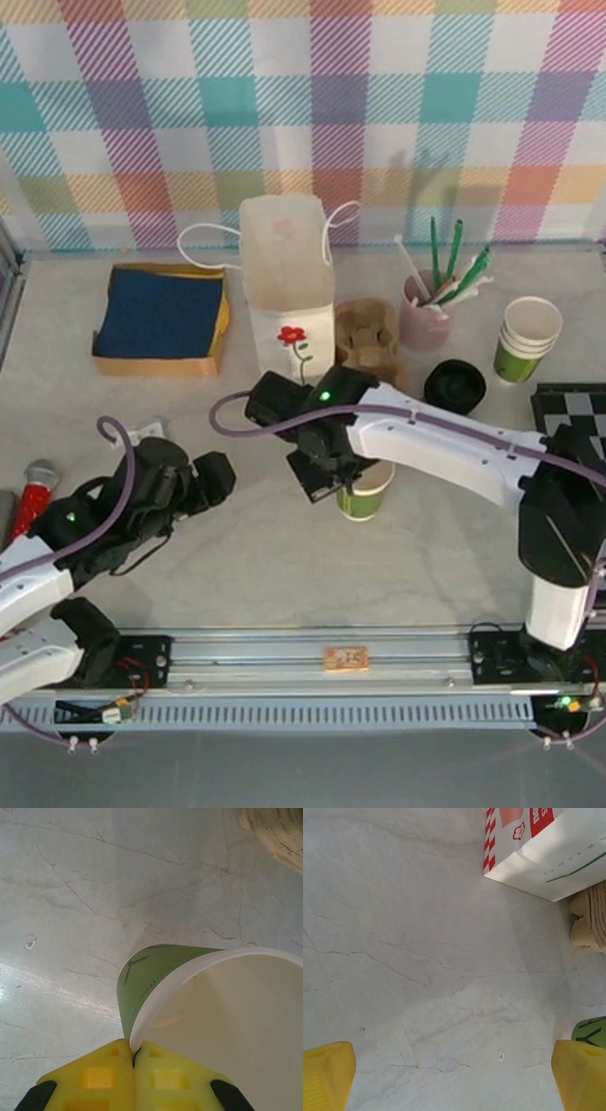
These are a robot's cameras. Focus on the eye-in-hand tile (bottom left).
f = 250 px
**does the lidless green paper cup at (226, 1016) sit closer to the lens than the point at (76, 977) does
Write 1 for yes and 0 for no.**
1

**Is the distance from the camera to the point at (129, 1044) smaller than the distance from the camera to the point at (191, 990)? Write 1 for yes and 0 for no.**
1

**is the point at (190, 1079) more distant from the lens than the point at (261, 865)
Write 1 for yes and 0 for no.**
0

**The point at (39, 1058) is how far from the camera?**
21 centimetres

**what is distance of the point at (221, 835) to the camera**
19 centimetres

